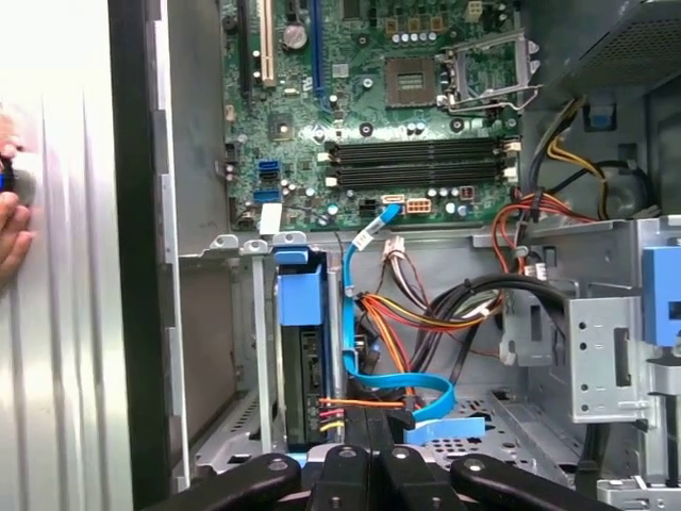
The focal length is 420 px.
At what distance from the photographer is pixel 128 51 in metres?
0.202

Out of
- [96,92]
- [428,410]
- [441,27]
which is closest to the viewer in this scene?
[428,410]

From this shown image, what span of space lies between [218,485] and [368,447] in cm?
4.5

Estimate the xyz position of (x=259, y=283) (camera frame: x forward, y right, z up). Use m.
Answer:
(0.219, -0.042, -0.012)

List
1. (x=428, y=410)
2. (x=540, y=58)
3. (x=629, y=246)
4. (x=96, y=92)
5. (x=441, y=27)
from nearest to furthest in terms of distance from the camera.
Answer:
(x=428, y=410) < (x=629, y=246) < (x=540, y=58) < (x=441, y=27) < (x=96, y=92)

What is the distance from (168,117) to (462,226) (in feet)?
0.798

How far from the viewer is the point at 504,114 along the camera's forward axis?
1.126ft

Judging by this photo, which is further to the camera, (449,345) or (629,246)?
(449,345)

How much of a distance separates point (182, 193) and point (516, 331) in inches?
10.02

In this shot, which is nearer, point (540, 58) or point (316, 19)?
point (540, 58)

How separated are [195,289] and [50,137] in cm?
23.7

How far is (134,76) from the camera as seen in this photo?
20.2 cm

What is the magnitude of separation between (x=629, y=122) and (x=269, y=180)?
305 millimetres

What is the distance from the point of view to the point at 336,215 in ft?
1.159

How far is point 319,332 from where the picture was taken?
0.725 ft

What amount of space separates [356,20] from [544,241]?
235 millimetres

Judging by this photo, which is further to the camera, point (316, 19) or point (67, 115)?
point (67, 115)

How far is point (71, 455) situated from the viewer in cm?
39.1

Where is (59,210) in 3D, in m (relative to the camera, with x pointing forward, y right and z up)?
(0.388, -0.262, 0.047)

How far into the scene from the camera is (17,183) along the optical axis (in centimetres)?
38.0

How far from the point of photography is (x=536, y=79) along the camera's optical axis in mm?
318

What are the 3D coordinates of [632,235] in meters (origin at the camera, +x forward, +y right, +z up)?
(0.205, 0.144, 0.012)

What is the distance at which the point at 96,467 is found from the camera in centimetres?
39.0
